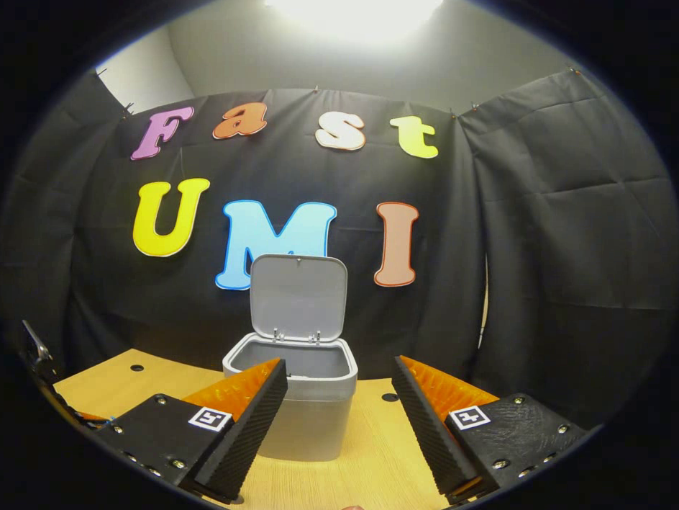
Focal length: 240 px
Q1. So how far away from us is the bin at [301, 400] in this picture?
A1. approx. 10.5 in

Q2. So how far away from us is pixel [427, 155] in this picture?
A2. approx. 32.0 in

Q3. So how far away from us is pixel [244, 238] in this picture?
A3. approx. 25.8 in

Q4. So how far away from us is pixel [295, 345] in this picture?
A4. approx. 17.9 in

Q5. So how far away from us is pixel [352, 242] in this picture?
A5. approx. 28.2 in

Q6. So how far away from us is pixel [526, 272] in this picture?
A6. approx. 22.2 in

